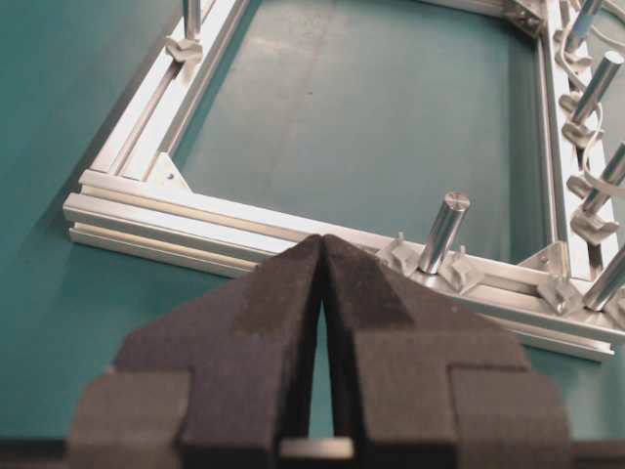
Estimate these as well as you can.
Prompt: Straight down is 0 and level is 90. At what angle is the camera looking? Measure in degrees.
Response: 40

